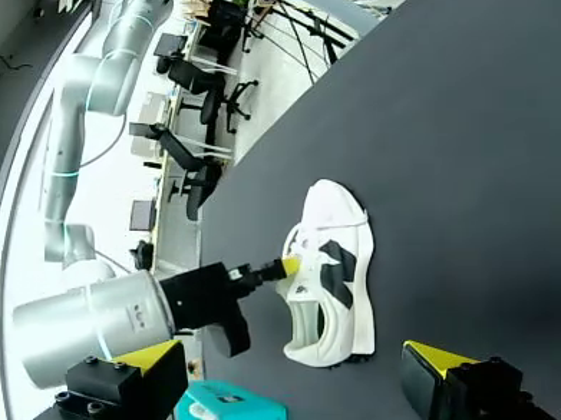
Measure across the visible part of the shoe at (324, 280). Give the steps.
Physical span ≈ 28.0 cm
Edge pixels: (324, 179), (324, 366)
Span in the image = 366 - 179 = 187 px
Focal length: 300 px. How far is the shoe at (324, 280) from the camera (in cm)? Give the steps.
Distance from the camera = focal length * physical span / span in the image = 300 * 28.0 / 187 = 44.9 cm
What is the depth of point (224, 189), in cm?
103.7
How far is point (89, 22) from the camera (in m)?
3.013
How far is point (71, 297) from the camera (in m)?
0.243
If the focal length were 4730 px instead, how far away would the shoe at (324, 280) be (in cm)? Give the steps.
Distance from the camera = focal length * physical span / span in the image = 4730 * 28.0 / 187 = 708.2 cm
